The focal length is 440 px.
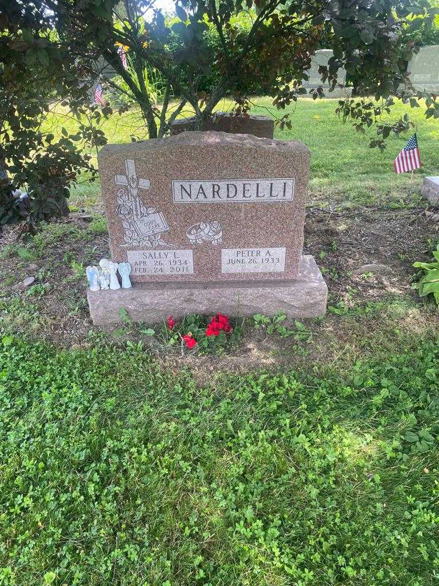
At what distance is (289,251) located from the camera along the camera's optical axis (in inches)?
128

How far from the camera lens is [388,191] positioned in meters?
5.40

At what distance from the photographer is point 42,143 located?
3.06 m

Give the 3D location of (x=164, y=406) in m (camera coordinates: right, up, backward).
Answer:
(-0.33, -0.68, -2.62)

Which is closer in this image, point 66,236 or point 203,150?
point 203,150

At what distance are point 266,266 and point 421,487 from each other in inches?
69.2

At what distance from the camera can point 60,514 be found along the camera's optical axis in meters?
2.04

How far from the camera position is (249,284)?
3.33 metres

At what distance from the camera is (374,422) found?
2.51 metres

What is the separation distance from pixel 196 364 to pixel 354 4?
7.64 feet

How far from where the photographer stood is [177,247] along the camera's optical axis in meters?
3.26

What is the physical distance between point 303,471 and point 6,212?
2.45m

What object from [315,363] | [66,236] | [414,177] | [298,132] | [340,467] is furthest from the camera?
[298,132]

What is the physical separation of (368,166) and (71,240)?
4454 millimetres

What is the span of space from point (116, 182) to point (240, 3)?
143cm

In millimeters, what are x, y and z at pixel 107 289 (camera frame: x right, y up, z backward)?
(-835, 23, -3258)

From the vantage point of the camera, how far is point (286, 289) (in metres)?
3.25

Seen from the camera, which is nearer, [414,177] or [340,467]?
[340,467]

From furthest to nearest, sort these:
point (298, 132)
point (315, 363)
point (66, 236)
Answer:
point (298, 132)
point (66, 236)
point (315, 363)

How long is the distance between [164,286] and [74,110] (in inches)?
64.0

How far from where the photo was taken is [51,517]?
6.70ft

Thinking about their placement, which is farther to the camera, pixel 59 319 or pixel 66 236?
pixel 66 236

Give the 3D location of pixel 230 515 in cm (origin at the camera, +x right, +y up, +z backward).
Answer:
(5, -103, -204)
